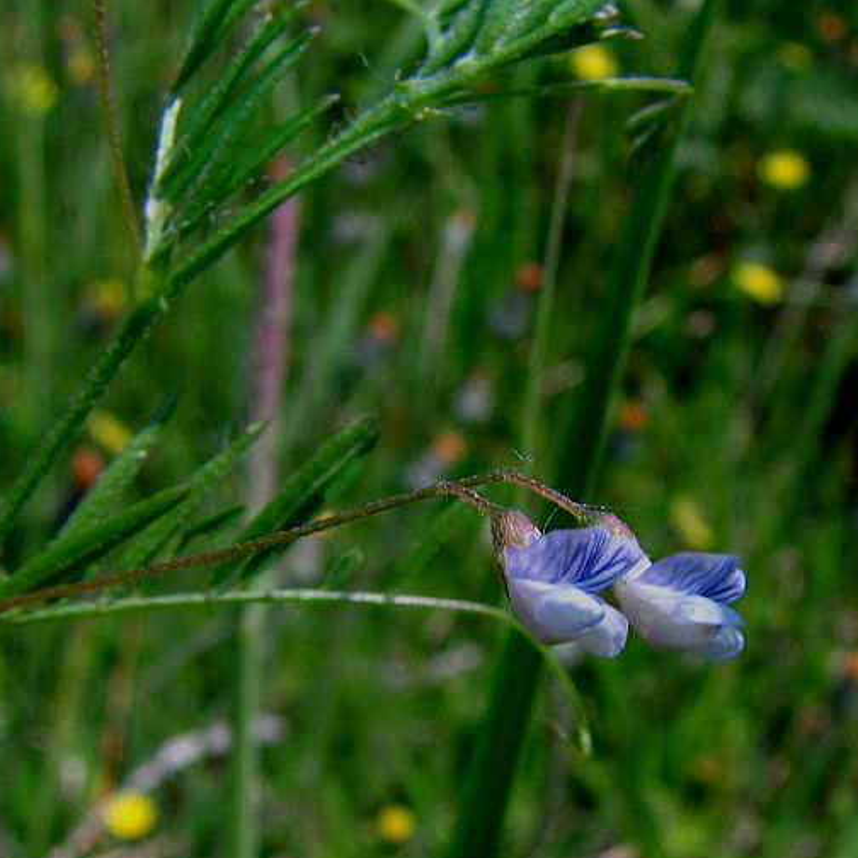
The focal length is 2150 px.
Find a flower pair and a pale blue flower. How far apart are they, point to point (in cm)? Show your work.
Flower pair: pixel (635, 581), depth ~ 8.9 cm
Pale blue flower: pixel (567, 583), depth ~ 8.7 cm
Gap in the image plane ~ 0.3 cm
Depth gap = 8.9 - 8.7 = 0.2 cm
Total distance = sqrt(gap in the image plane**2 + depth gap**2) = sqrt(0.3**2 + 0.2**2) = 0.4 cm
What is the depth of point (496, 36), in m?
0.10
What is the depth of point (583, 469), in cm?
12.4
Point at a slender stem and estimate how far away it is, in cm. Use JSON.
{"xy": [251, 547], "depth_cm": 9.1}
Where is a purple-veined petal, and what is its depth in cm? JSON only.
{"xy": [574, 559], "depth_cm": 8.8}
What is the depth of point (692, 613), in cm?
8.7
